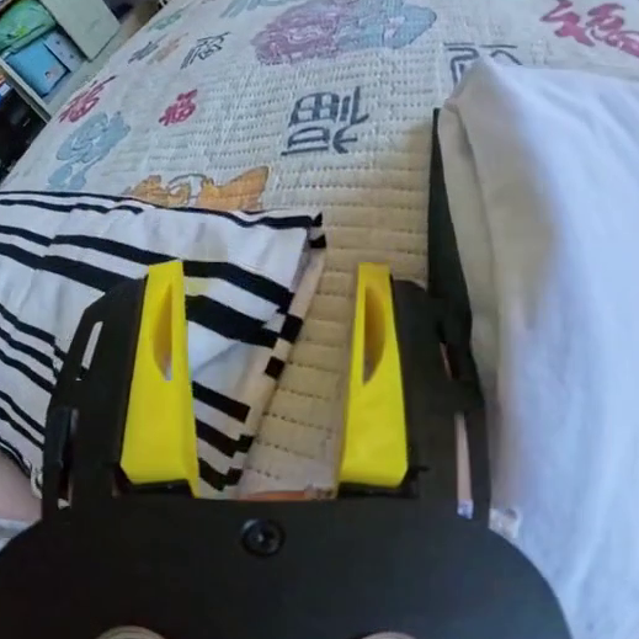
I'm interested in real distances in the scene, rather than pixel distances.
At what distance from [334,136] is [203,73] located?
21.8 cm

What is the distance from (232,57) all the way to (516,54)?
0.971ft

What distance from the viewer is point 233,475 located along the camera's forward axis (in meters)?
0.168

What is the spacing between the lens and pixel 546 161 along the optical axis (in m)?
0.096

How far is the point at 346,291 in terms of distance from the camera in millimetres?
191

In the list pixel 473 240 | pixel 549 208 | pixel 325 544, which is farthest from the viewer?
pixel 473 240

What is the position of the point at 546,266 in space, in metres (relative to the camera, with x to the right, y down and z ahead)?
(0.068, -0.013, 0.092)

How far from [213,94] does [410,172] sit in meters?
0.234

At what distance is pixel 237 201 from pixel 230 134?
8.0 cm

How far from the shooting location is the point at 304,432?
17.1cm

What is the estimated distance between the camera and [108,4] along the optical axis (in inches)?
60.73

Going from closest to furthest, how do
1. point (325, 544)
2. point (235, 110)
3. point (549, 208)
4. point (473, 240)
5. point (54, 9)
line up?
point (325, 544) < point (549, 208) < point (473, 240) < point (235, 110) < point (54, 9)

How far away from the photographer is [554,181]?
0.304 feet

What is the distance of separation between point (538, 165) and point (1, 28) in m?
2.523

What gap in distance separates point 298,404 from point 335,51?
12.04 inches

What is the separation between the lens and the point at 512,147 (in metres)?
0.106

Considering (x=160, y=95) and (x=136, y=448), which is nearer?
(x=136, y=448)

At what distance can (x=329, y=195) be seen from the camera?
0.713 feet

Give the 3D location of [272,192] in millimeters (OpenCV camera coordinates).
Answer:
(-32, -90, 233)

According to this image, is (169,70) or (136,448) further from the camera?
(169,70)

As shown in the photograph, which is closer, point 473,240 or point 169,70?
point 473,240

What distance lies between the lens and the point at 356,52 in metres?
0.254

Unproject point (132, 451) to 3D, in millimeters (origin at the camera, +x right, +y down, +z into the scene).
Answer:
(-36, 28, 61)
